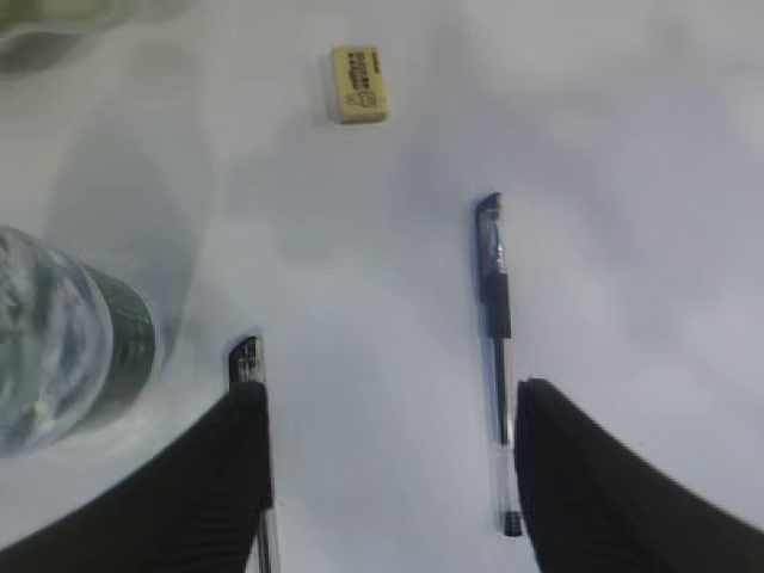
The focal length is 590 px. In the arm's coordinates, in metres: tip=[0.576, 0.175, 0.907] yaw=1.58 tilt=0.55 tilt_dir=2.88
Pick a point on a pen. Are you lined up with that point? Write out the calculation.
Pen: pixel (492, 263)
Where the gripper would land: (337, 389)
Error right in the image ≈ 0.071 m
Error up in the image ≈ 0.057 m
Image right, in the arm's axes = (cos(yaw), sin(yaw)) = (cos(1.58), sin(1.58)) = (-0.009, 1.000)
Image up, in the arm's axes = (-sin(yaw), cos(yaw)) = (-1.000, -0.009)
Move = error right × image right + error up × image up = 0.071 × (-0.009, 1.000) + 0.057 × (-1.000, -0.009) = (-0.058, 0.070) m
Target = tip + move = (0.576, 0.175) + (-0.058, 0.070) = (0.518, 0.245) m
Distance to move = √((-0.058)² + 0.070²) = 0.091 m
Lined up (within 0.02 m)? 0.091 ≥ 0.02, so no
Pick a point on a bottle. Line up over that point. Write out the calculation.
Bottle: pixel (78, 333)
Where the gripper would land: (337, 389)
Error right in the image ≈ -0.072 m
Error up in the image ≈ 0.019 m
Image right, in the arm's axes = (cos(yaw), sin(yaw)) = (cos(1.58), sin(1.58)) = (-0.009, 1.000)
Image up, in the arm's axes = (-sin(yaw), cos(yaw)) = (-1.000, -0.009)
Move = error right × image right + error up × image up = -0.072 × (-0.009, 1.000) + 0.019 × (-1.000, -0.009) = (-0.018, -0.072) m
Target = tip + move = (0.576, 0.175) + (-0.018, -0.072) = (0.558, 0.103) m
Distance to move = √((-0.018)² + (-0.072)²) = 0.074 m
Already lined up (within 0.02 m)? 0.074 ≥ 0.02, so no
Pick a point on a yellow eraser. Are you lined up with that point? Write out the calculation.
Yellow eraser: pixel (362, 92)
Where the gripper would land: (337, 389)
Error right in the image ≈ 0.008 m
Error up in the image ≈ 0.134 m
Image right, in the arm's axes = (cos(yaw), sin(yaw)) = (cos(1.58), sin(1.58)) = (-0.009, 1.000)
Image up, in the arm's axes = (-sin(yaw), cos(yaw)) = (-1.000, -0.009)
Move = error right × image right + error up × image up = 0.008 × (-0.009, 1.000) + 0.134 × (-1.000, -0.009) = (-0.134, 0.007) m
Target = tip + move = (0.576, 0.175) + (-0.134, 0.007) = (0.442, 0.182) m
Distance to move = √((-0.134)² + 0.007²) = 0.134 m
Lined up (within 0.02 m)? 0.134 ≥ 0.02, so no
